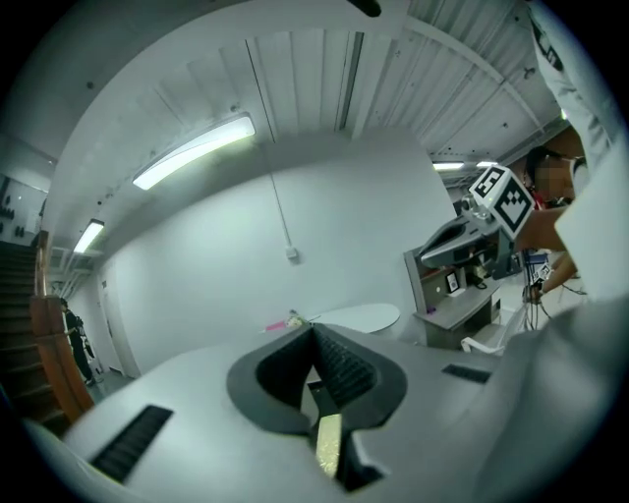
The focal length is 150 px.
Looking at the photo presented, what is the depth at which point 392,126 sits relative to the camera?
1.52m

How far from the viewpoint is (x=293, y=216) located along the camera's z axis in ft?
4.30

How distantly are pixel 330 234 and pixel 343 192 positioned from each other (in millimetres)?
445

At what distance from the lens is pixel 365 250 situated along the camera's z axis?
1.29m

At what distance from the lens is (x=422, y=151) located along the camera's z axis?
148.3cm

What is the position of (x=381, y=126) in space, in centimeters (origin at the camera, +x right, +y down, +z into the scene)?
(88.2, -165.6, 151.2)

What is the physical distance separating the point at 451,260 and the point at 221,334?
1.65 meters

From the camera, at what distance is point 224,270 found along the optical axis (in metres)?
1.23

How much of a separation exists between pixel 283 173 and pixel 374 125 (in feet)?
4.54

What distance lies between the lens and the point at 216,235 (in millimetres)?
1269

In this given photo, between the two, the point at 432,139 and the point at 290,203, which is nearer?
the point at 290,203

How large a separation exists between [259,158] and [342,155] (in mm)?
884

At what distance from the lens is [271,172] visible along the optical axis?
1363mm

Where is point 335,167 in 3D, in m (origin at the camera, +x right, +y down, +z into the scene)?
(0.212, -0.860, 1.390)

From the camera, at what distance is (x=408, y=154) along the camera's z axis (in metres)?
1.46

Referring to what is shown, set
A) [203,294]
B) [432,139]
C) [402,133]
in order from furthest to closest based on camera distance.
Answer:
[432,139], [402,133], [203,294]

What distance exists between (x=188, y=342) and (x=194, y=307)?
41.8 centimetres

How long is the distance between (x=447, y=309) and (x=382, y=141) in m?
1.94

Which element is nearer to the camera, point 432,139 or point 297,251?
point 297,251

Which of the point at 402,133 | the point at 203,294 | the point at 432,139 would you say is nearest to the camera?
the point at 203,294

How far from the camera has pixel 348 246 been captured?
50.81 inches

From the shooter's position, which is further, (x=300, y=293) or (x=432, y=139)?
(x=432, y=139)

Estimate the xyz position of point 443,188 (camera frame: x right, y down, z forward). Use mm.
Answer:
(1607, -792, 1422)
